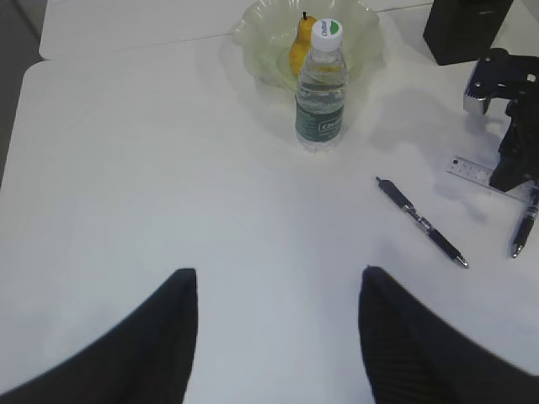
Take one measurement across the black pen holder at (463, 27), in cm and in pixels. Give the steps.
Actual size ≈ 10.3 cm
Opposite edges: (424, 32), (497, 32)
Apparent size = 497 − 424 = 73 px
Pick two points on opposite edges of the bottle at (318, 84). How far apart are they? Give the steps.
Actual size ≈ 5.3 cm
Opposite edges: (298, 82), (345, 88)
Apparent size = √((345 − 298)² + (88 − 82)²) = 47 px
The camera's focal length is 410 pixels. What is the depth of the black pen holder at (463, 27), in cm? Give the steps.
Distance = focal length × actual size / apparent size = 410 × 10.3 / 73 = 57.8 cm
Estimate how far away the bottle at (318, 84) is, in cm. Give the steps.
Distance = focal length × actual size / apparent size = 410 × 5.3 / 47 = 46.2 cm
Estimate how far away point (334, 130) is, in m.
0.523
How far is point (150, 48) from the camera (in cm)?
68.6
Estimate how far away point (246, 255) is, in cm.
48.7
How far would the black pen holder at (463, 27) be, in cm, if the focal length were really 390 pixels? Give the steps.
Distance = focal length × actual size / apparent size = 390 × 10.3 / 73 = 55.0 cm
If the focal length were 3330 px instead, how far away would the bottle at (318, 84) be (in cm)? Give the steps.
Distance = focal length × actual size / apparent size = 3330 × 5.3 / 47 = 375.5 cm
